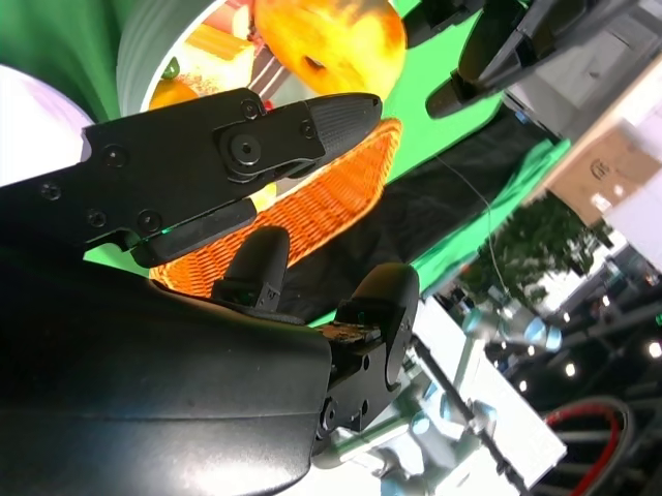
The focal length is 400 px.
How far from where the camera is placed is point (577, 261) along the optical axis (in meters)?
4.240

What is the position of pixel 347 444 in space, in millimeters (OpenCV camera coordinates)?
(31, 741, 1481)

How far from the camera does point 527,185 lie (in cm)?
130.1

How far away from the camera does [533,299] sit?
4240mm

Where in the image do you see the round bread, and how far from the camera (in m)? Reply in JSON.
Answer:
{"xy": [331, 42], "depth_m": 0.240}

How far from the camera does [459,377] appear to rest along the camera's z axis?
67.20 inches

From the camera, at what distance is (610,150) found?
82.01 inches

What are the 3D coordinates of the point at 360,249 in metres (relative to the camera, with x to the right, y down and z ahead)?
(0.061, 0.007, 1.118)

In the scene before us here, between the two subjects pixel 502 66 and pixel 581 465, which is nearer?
pixel 502 66

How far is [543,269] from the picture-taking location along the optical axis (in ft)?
14.061

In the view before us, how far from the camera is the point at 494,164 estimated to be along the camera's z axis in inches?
47.92

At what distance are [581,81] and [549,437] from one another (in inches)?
68.83

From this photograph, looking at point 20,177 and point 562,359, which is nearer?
point 20,177

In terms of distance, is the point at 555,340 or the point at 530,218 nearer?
the point at 555,340

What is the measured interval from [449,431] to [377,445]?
40.7 centimetres

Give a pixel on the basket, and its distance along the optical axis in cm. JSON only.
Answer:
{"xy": [322, 207], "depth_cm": 54.0}

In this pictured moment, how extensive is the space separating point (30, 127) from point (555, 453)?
2.389 metres

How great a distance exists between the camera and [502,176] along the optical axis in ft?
3.954

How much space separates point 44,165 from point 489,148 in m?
1.205
